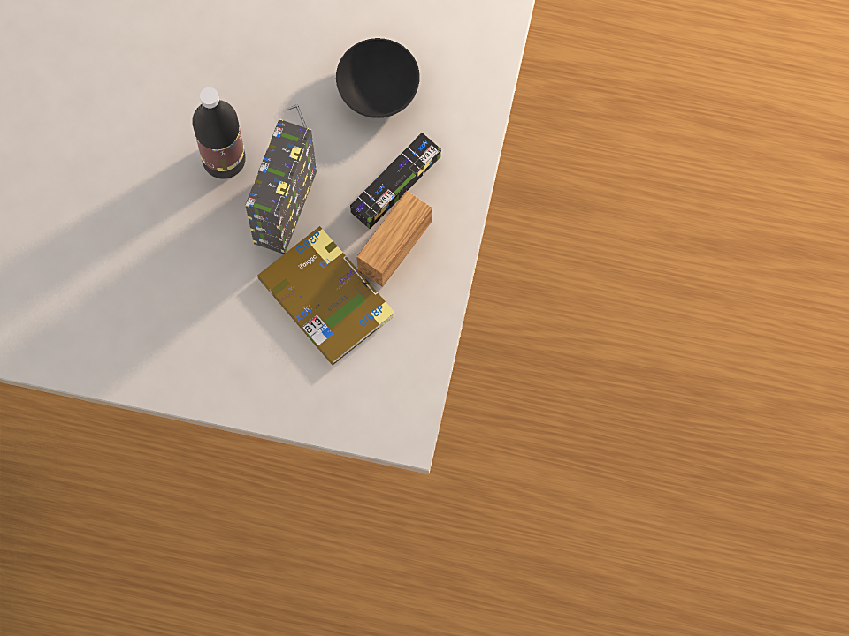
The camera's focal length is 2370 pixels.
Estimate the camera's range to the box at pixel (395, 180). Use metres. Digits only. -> 4.09
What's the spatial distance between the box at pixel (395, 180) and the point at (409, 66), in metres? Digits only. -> 0.22
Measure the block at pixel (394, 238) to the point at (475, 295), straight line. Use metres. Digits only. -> 0.96
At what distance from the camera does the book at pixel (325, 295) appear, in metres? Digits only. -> 4.05
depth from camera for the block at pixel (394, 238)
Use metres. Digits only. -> 4.02
